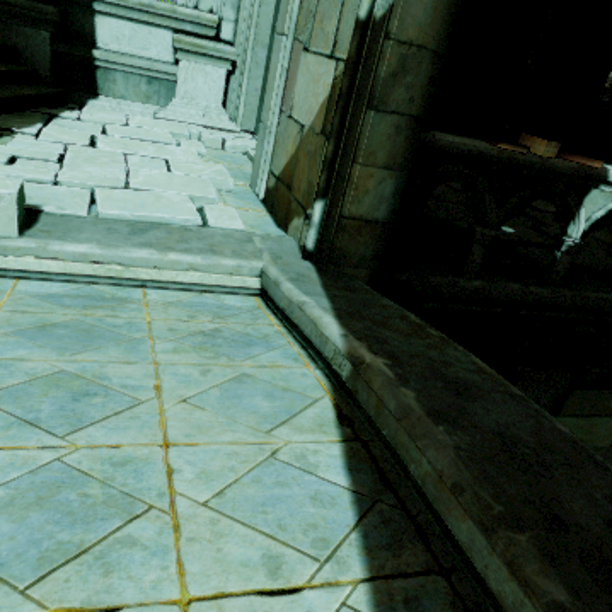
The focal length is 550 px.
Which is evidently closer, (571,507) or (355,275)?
(571,507)

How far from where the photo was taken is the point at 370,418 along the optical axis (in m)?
2.69

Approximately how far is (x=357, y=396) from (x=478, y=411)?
1.88 feet

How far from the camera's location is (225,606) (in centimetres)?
161

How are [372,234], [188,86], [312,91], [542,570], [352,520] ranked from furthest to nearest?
1. [188,86]
2. [312,91]
3. [372,234]
4. [352,520]
5. [542,570]

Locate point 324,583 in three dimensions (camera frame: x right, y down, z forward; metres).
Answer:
(0.06, 0.92, 1.76)

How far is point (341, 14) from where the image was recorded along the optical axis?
447 cm

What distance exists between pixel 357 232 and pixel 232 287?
1133mm

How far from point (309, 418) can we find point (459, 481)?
38.0 inches

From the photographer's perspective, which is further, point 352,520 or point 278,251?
point 278,251

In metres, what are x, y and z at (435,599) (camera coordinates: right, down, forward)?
(0.43, 0.98, 1.79)

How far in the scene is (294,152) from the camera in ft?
17.8

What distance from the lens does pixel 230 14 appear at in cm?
891

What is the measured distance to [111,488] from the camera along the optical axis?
1977mm

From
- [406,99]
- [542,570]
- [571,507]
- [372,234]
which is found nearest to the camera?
[542,570]

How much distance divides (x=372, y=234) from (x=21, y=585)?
3634 millimetres

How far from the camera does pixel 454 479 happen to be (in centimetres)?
191

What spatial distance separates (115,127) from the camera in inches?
297

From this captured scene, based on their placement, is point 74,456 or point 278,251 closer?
point 74,456

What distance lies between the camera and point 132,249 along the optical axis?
418 cm

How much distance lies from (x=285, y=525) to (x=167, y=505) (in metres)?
0.43

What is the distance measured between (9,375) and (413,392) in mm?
1911

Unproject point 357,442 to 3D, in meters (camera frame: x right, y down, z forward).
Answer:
(0.24, 0.66, 2.58)
